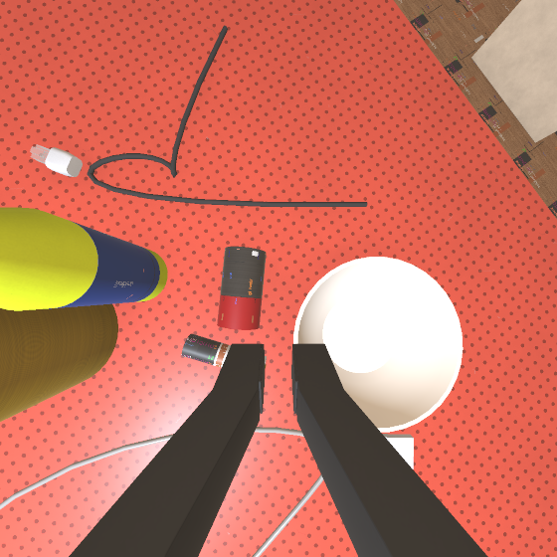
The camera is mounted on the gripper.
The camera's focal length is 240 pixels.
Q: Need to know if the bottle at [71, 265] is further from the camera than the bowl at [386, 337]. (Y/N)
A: N.
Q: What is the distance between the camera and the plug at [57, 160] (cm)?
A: 18.9 cm.
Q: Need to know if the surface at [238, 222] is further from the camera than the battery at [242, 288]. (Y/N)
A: Y.
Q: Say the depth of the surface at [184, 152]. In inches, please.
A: 8.2 in.
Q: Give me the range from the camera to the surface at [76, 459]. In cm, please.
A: 19.0 cm.
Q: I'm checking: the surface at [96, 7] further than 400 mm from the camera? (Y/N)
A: N.
